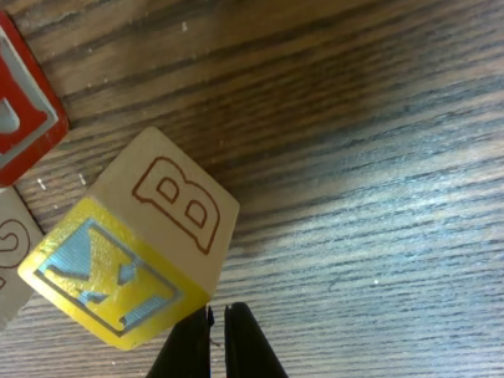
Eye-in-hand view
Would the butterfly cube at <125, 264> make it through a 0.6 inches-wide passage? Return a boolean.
false
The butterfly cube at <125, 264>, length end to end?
Approximately 1.6 inches.
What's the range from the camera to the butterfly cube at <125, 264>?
I'd say 2.9 inches.
